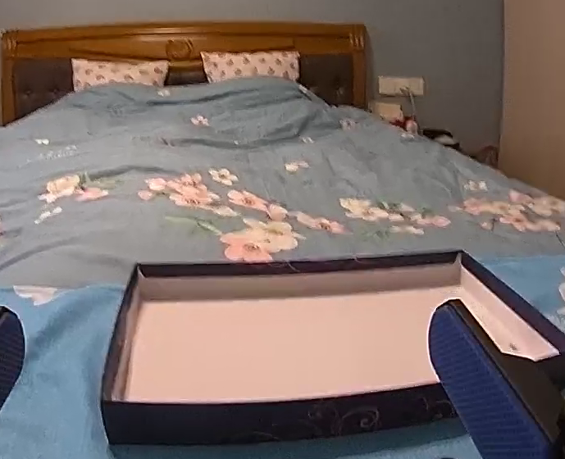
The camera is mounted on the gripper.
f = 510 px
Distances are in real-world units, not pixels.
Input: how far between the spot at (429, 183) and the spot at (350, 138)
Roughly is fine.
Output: 0.5 metres
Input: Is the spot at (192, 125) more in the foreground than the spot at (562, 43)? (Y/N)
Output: Y
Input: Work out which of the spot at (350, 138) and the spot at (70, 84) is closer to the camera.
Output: the spot at (350, 138)
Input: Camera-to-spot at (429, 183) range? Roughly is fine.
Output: 1.2 metres
